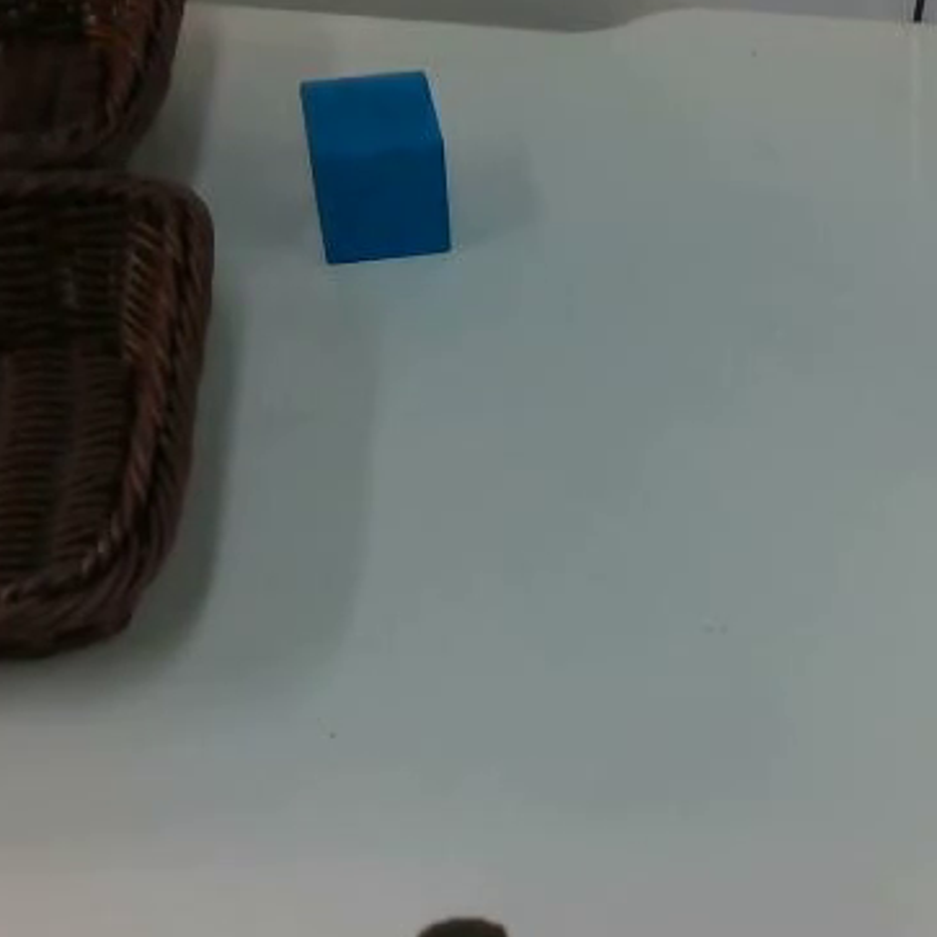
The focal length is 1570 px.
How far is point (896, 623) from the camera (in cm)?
49.8
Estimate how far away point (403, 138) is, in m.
0.577
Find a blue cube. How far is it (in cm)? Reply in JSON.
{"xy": [370, 127], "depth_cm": 58.3}
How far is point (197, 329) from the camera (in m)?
0.494
